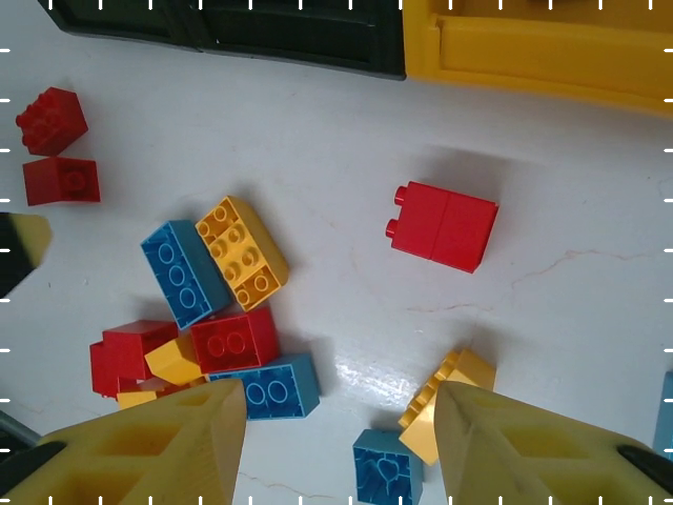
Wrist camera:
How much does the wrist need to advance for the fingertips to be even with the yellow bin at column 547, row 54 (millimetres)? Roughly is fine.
~101 millimeters

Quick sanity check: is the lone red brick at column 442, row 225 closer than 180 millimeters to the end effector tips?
yes

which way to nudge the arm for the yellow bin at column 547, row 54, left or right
right

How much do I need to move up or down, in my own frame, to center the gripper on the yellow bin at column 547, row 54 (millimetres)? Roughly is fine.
70 millimeters up

